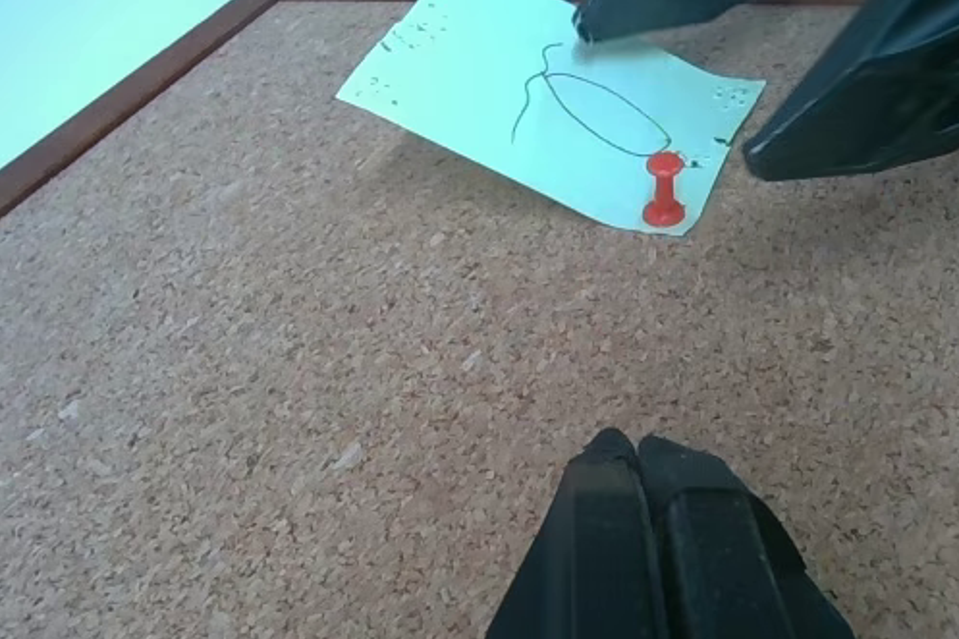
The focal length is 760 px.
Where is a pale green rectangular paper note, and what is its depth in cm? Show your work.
Pixel: (483, 70)
Endpoints: (401, 19), (718, 169)
Size in pixels = sqrt((718 - 401)^2 + (169 - 19)^2) = 351 px
Actual size ≈ 7.4 cm
Depth = focal length * actual size / size in pixels = 760 * 7.4 / 351 = 16.0 cm
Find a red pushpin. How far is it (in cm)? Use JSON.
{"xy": [662, 211], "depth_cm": 14.4}
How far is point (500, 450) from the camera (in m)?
0.12
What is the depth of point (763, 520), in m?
0.08
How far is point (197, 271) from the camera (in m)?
0.16
